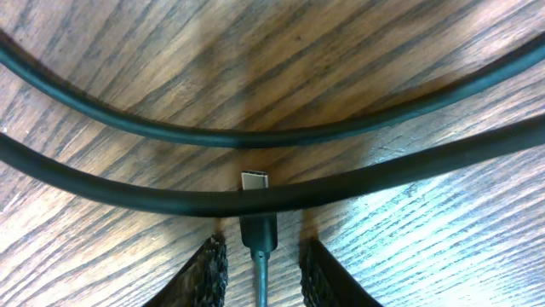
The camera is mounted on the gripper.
pixel <452, 223> depth from viewpoint: 86 mm
pixel <43, 153> to pixel <192, 146> dist: 51 mm
pixel <444, 66> depth (from camera): 67 mm
depth at pixel <237, 171>: 85 mm
closest between pixel <17, 228> and pixel <192, 146>: pixel <192, 146>
depth to pixel <43, 153>: 89 mm
pixel <525, 39> distance from lens: 63 mm
true distance pixel <525, 39> to pixel <237, 171>: 79 mm
